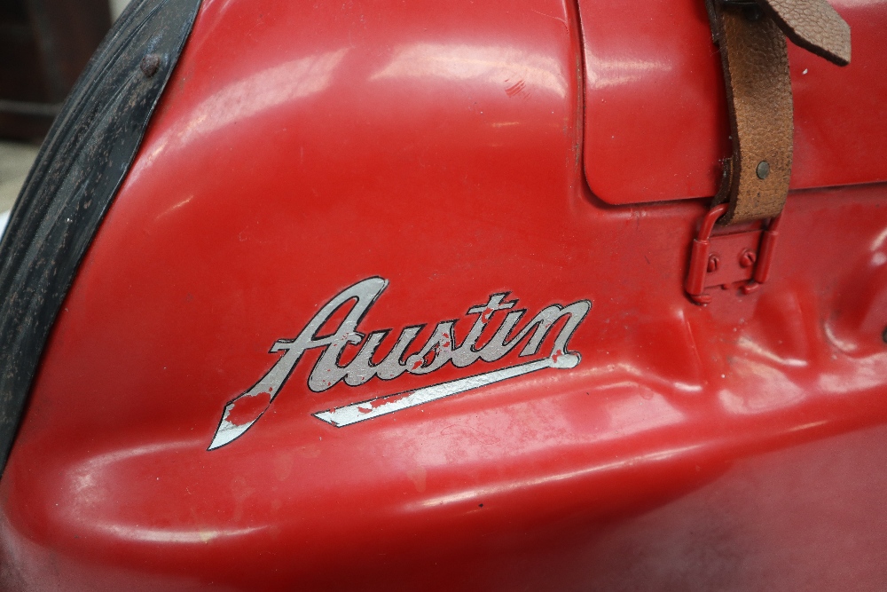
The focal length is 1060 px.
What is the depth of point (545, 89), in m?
0.342
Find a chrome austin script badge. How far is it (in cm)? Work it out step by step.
Location: (397, 362)
Endpoints: (224, 407), (584, 317)
Apparent size = √((584 - 224)² + (407 - 317)²) = 371 px
True size ≈ 12.5 cm
Distance = focal length · true size / apparent size = 1060 · 12.5 / 371 = 35.7 cm
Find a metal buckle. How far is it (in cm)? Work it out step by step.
Location: (729, 257)
Endpoints: (684, 283), (778, 230)
Apparent size = √((778 - 684)² + (283 - 230)²) = 108 px
True size ≈ 4.0 cm
Distance = focal length · true size / apparent size = 1060 · 4.0 / 108 = 39.3 cm
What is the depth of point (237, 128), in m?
0.323
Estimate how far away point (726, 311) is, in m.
0.400
